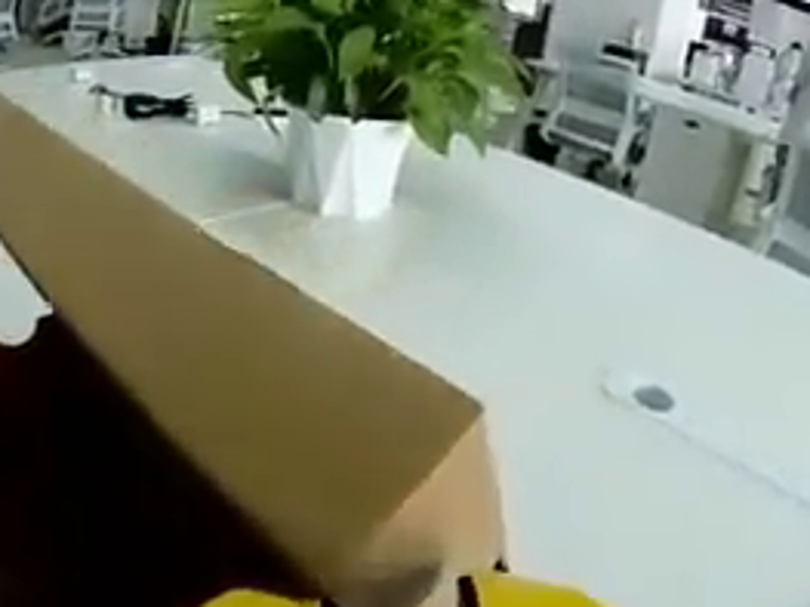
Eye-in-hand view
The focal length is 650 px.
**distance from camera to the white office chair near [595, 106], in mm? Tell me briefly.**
About 3190 millimetres.

